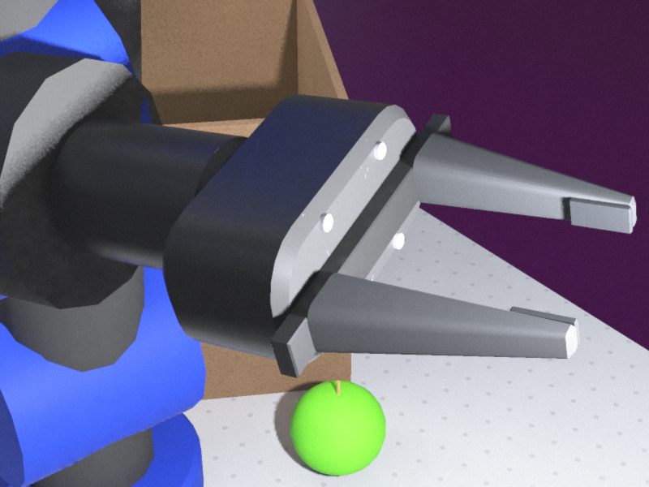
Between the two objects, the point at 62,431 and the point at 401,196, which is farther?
the point at 62,431

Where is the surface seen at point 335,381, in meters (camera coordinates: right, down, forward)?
(0.007, 0.091, 0.765)

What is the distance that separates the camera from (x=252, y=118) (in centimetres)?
99.7

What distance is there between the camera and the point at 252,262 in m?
0.302

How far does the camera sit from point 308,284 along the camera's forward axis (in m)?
0.309

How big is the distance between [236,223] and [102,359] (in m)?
0.353

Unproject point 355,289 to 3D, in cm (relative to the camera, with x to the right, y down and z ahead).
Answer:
(0.8, 1.2, 30.1)

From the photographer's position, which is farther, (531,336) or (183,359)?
(183,359)

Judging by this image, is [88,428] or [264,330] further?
[88,428]

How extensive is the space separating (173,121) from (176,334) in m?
0.358

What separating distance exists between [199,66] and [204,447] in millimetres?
338

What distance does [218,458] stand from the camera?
2.563 feet

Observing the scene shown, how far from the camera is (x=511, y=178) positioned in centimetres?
32.7

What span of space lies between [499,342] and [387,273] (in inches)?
26.81

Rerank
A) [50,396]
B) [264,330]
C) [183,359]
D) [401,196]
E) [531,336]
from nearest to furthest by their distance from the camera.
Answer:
[531,336] → [264,330] → [401,196] → [50,396] → [183,359]

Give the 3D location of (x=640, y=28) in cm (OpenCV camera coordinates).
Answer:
(105.6, -71.7, 384.1)

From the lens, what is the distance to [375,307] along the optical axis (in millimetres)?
295

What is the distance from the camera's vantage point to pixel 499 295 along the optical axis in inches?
37.00

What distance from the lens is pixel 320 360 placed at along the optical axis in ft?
2.714

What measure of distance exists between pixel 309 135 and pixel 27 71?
3.77 inches

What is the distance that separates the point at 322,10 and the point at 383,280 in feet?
10.280

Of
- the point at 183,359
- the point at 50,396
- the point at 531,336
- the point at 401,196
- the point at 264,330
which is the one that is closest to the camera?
the point at 531,336

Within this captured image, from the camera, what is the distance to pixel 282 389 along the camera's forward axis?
0.836 meters
